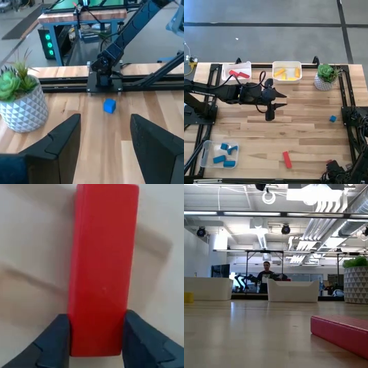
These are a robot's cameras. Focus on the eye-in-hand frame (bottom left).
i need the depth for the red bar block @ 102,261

~9.7cm

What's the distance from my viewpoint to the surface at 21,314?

~10.6cm

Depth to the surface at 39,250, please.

~10.5cm

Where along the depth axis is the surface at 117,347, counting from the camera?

~9.2cm

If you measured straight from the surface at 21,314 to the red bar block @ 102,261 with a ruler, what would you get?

~4.6cm

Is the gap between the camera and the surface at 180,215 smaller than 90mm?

No

